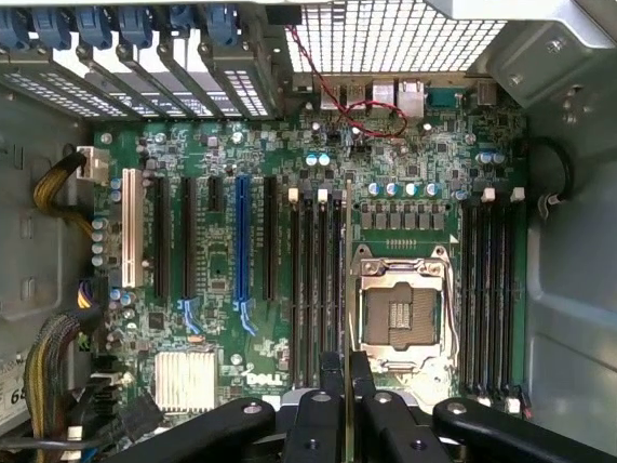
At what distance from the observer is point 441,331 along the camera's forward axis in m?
0.305

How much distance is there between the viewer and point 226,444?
0.090 metres

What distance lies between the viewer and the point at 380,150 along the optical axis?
31.2 centimetres

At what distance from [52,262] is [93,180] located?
64 millimetres

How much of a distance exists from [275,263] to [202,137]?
0.107m

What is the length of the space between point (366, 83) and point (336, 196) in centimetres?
7.9

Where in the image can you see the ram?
(348, 260)

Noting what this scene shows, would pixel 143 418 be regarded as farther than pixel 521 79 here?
Yes

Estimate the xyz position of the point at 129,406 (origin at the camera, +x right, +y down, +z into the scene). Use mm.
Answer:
(-116, 113, 270)

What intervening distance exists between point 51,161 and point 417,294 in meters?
0.269

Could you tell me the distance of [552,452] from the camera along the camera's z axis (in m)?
0.081

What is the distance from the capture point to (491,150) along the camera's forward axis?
1.013 feet

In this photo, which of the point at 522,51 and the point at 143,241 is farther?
the point at 143,241

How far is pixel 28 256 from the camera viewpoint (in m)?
0.262

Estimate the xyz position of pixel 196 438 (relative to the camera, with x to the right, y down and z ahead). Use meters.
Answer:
(-0.023, 0.043, 0.087)

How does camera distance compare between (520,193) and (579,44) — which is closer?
(579,44)

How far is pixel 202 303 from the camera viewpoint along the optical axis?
1.042ft

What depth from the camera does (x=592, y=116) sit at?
228 millimetres
